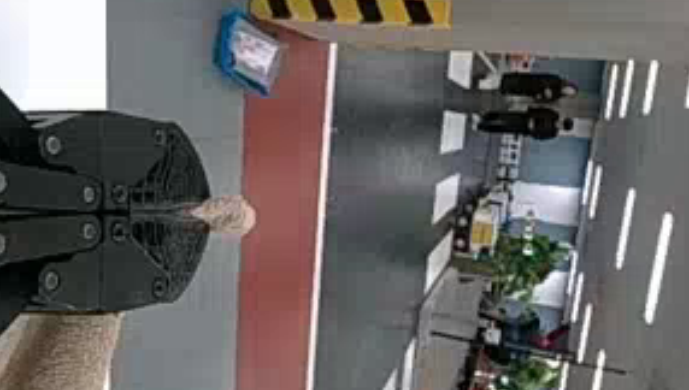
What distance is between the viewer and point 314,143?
2938mm

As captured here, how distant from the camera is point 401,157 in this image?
15.733ft

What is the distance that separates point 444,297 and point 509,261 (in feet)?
6.053

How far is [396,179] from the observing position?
4.709 meters

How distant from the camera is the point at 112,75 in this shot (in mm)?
1549

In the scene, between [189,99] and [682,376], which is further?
[682,376]

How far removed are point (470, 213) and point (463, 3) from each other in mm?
7832

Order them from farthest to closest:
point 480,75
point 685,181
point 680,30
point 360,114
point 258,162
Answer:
1. point 480,75
2. point 685,181
3. point 360,114
4. point 258,162
5. point 680,30

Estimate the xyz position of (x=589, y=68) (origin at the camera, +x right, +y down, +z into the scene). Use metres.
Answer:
(6.671, -3.453, 13.808)

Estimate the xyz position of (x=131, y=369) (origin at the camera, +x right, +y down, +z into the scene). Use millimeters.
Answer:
(-691, 571, 1734)

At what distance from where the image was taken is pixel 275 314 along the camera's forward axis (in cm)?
275.1

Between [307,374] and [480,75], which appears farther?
[480,75]

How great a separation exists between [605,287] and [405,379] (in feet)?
15.304

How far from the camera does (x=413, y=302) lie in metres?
6.149

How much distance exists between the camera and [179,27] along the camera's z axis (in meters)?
1.776

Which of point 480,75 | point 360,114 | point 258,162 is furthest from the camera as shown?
point 480,75

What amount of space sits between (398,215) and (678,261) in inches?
113.10

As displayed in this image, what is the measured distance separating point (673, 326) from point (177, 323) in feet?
16.014

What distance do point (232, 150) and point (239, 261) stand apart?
505 millimetres

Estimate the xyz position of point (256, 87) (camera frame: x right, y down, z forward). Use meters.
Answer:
(-0.340, -0.419, 2.095)

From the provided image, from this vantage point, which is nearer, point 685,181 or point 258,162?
point 258,162

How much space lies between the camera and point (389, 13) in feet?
6.377

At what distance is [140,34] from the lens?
63.79 inches
